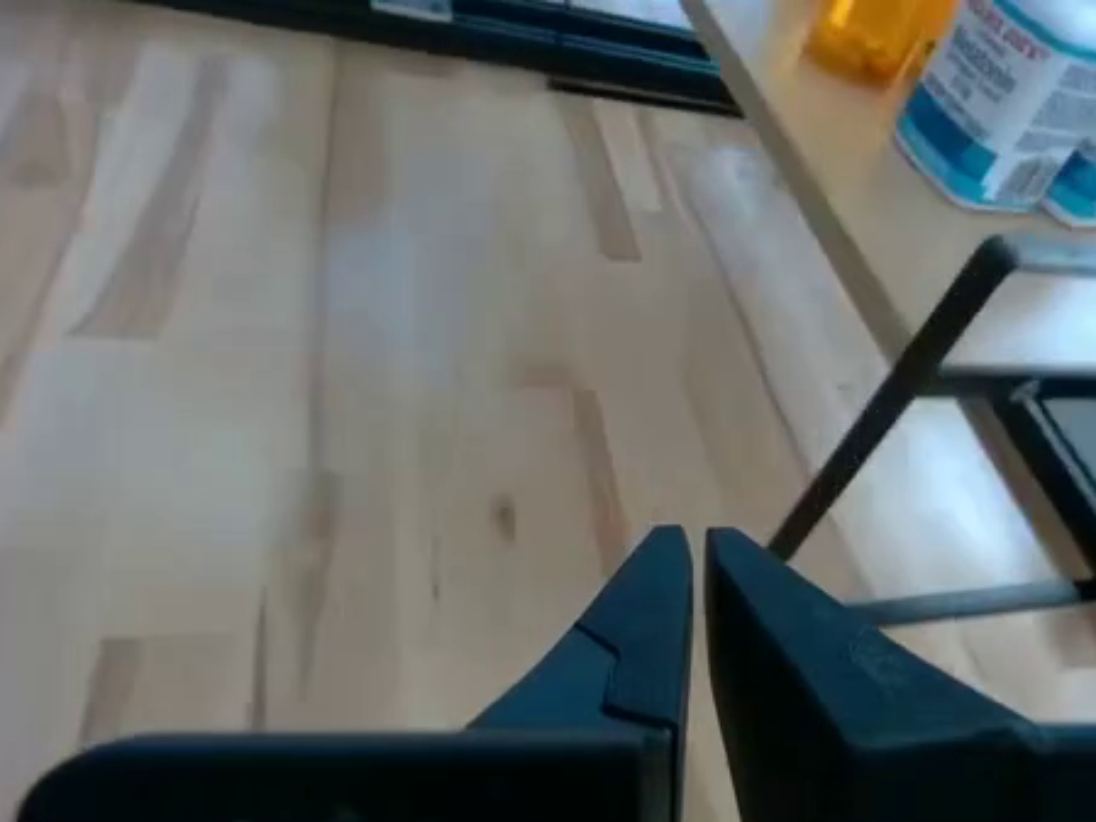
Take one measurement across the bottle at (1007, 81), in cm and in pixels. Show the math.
Physical size ≈ 5.1 cm
Edge pixels: (941, 45), (1090, 128)
Apparent size = √((1090 − 941)² + (128 − 45)²) = 171 px
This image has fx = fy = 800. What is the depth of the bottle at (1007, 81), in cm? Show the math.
Depth = focal length × physical size ÷ apparent size = 800 × 5.1 ÷ 171 = 23.9 cm
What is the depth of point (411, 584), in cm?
27.8
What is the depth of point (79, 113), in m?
0.388
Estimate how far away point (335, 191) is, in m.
0.403
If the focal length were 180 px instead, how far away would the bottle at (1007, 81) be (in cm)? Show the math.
Depth = focal length × physical size ÷ apparent size = 180 × 5.1 ÷ 171 = 5.4 cm
